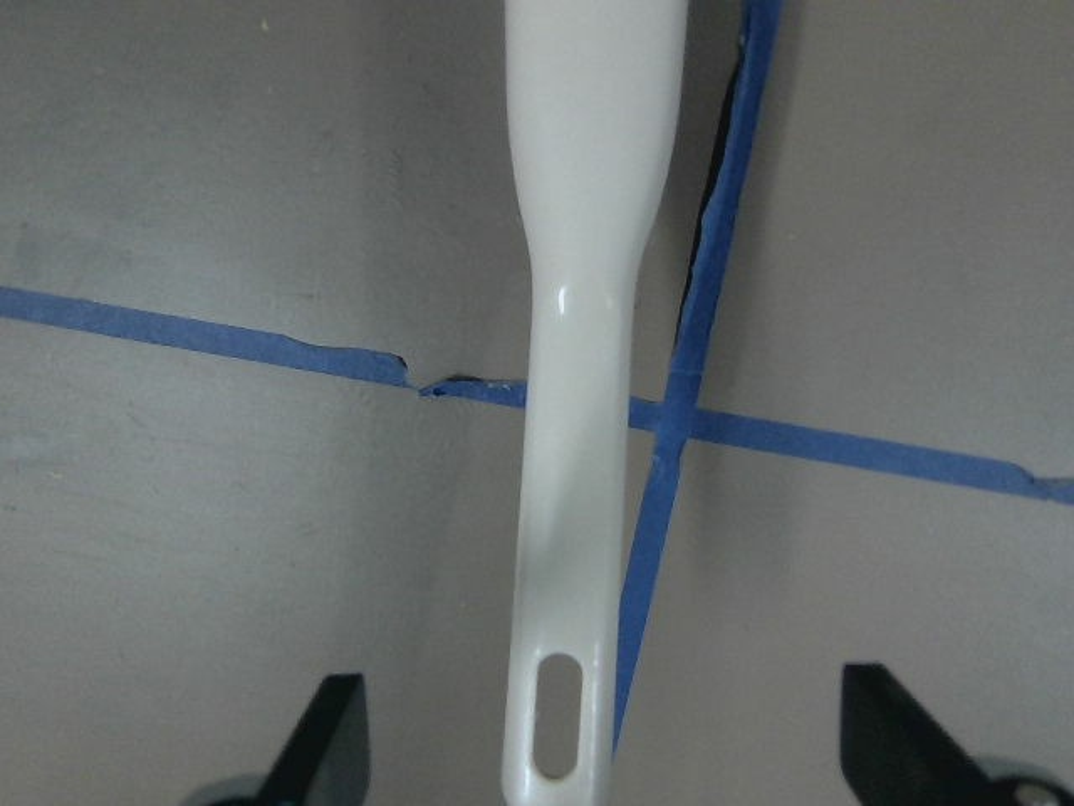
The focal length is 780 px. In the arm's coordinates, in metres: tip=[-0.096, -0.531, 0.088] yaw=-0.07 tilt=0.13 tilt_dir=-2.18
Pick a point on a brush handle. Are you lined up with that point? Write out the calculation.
Brush handle: pixel (594, 66)
Going straight down, the gripper lands at: (598, 663)
Gap right in the picture ≈ 0.000 m
Gap up in the picture ≈ 0.125 m
Picture right, in the arm's axes = (cos(yaw), sin(yaw)) = (cos(-0.07), sin(-0.07)) = (0.998, -0.070)
Picture up, in the arm's axes = (-sin(yaw), cos(yaw)) = (0.070, 0.998)
Move = gap right · picture right + gap up · picture up = 0.000 · (0.998, -0.070) + 0.125 · (0.070, 0.998) = (0.009, 0.125) m
New position = tip + move = (-0.096, -0.531) + (0.009, 0.125) = (-0.087, -0.406) m
Length of the move = √(0.009² + 0.125²) = 0.125 m
Lined up (within 0.02 m)? 0.125 ≥ 0.02, so no
